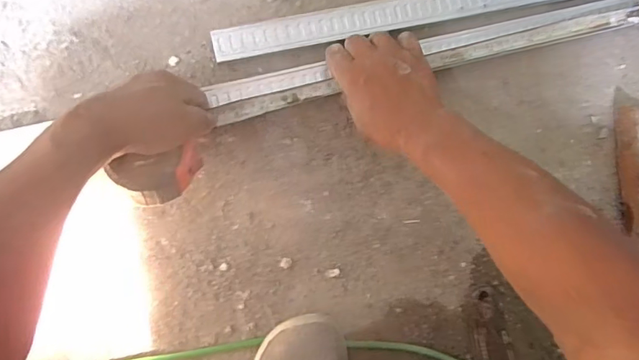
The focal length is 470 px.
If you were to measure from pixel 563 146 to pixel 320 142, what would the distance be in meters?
0.286

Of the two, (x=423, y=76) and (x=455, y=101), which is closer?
(x=423, y=76)

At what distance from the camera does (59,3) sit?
0.495m

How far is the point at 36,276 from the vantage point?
0.304 meters

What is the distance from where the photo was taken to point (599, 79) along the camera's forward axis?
21.25 inches

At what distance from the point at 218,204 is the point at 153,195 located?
0.107 meters

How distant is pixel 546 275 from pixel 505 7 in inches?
13.37

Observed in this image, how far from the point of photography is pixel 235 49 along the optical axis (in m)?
0.489

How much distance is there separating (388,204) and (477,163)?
18.7 cm

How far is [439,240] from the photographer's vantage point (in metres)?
0.527

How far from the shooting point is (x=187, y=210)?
51.8cm

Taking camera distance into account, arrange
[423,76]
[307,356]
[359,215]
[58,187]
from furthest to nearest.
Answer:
[359,215] → [307,356] → [423,76] → [58,187]

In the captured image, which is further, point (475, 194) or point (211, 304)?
point (211, 304)

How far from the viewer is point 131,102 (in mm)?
368

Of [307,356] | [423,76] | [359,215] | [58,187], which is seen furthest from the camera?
[359,215]

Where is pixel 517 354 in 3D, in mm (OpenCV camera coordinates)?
(224, 195, 528)

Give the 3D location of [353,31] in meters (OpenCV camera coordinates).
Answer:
(0.038, -0.161, 0.494)

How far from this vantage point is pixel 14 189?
11.77 inches

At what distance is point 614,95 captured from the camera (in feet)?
1.767

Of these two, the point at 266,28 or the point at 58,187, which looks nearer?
the point at 58,187

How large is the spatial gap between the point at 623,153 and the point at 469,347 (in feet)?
0.937

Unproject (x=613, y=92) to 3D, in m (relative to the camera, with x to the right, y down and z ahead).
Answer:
(0.361, -0.107, 0.539)

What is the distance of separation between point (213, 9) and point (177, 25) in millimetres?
41
